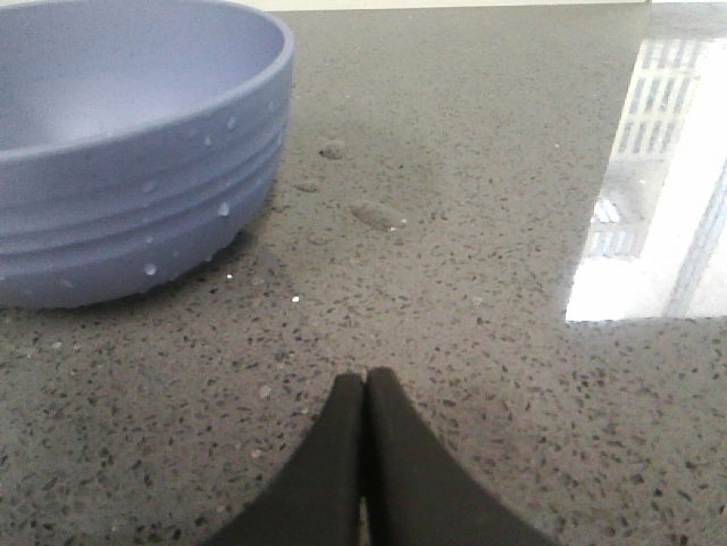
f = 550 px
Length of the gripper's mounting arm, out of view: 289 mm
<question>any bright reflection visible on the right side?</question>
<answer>yes, there is</answer>
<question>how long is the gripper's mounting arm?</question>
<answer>The gripper's mounting arm is 289 mm long.</answer>
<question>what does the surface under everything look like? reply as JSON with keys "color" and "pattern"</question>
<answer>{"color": "grey-brown", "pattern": "speckled"}</answer>
<question>If I'm looking through this camera, how far away is the periwinkle bowl at pixel column 124, row 149?</question>
<answer>124 millimeters</answer>
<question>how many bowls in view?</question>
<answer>just one</answer>
